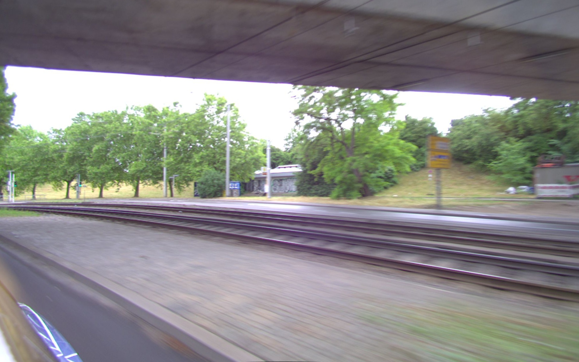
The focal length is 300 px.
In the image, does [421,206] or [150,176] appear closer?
[421,206]

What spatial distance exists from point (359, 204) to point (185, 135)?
107 feet

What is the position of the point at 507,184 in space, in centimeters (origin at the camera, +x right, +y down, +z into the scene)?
(2315, 43, 3134)

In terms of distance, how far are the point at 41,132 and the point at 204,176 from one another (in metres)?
53.9

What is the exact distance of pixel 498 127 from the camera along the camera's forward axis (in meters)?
38.1

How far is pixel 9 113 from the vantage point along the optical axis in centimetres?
1888

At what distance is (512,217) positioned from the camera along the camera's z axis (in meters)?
14.8

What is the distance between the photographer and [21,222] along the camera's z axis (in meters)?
13.0

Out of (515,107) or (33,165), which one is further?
(33,165)

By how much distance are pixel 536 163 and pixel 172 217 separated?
3969 centimetres

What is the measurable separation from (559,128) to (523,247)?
118 ft

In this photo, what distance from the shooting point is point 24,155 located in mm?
61611

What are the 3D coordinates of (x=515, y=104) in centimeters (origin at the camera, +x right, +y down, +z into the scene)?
(2788, -881, 3636)

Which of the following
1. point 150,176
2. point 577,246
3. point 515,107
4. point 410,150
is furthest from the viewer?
point 150,176

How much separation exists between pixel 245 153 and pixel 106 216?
23.7 metres

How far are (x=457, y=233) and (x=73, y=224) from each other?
543 inches

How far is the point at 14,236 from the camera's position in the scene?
873 centimetres

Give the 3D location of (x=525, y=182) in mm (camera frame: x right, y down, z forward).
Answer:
(24315, 191, 30441)

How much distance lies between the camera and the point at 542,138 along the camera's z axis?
3407cm

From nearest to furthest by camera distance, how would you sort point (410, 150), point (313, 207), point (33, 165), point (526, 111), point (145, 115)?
point (313, 207) → point (410, 150) → point (526, 111) → point (145, 115) → point (33, 165)

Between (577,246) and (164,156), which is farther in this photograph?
(164,156)

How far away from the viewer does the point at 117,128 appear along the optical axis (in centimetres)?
4890

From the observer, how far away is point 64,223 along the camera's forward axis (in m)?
12.0
